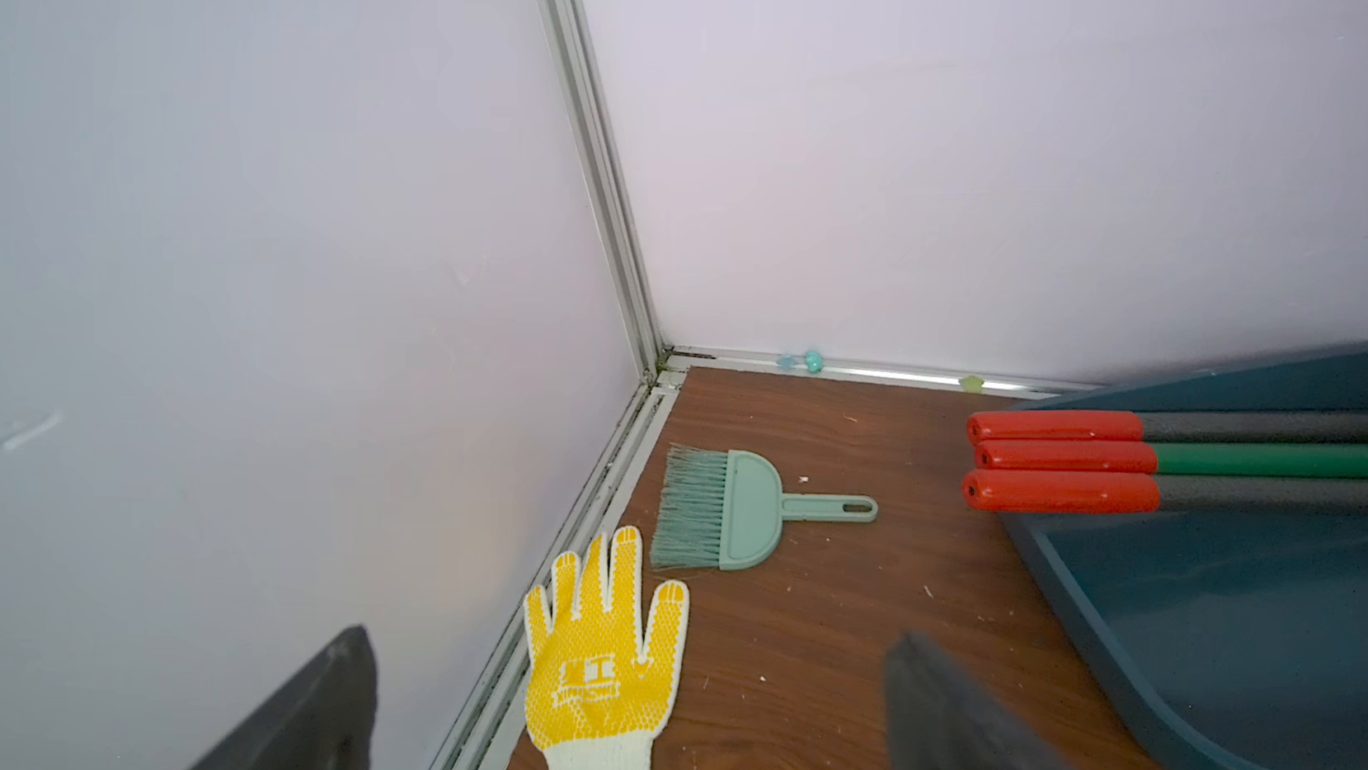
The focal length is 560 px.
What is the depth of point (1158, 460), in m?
0.375
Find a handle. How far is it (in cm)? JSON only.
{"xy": [800, 505], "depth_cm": 49.4}
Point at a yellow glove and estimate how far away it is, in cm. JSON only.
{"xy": [602, 684], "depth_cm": 41.7}
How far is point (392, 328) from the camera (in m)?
0.388
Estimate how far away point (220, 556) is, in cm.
29.9
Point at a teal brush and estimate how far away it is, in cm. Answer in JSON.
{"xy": [723, 502], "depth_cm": 51.6}
